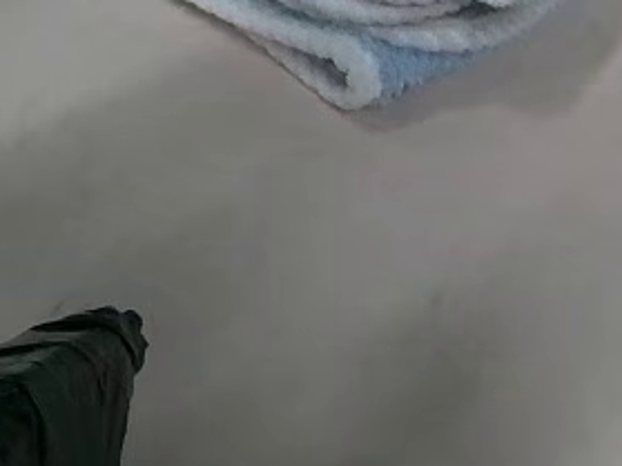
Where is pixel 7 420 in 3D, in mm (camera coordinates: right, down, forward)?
(-24, 15, 70)

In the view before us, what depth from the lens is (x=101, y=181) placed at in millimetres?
195

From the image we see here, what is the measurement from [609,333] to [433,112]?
74mm

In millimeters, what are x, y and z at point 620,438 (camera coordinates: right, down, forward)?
(58, 38, 161)

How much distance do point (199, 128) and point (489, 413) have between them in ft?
0.317

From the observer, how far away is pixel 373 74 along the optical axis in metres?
0.227

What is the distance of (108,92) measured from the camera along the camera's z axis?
0.216 m

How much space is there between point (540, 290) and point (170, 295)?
0.078 metres

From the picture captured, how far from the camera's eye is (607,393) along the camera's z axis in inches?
6.62

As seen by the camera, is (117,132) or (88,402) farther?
(117,132)

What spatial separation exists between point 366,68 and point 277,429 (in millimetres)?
108

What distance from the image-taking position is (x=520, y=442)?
0.522 feet

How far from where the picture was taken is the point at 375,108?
0.724 feet

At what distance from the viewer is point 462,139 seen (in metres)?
0.217

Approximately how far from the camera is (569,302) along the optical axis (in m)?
0.184

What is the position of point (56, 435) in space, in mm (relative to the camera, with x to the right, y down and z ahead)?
(-22, 18, 77)

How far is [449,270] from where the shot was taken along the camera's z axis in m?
0.187

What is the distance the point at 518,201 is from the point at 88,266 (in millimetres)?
98

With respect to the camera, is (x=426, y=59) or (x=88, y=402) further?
(x=426, y=59)

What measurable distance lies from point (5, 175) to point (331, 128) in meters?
0.076
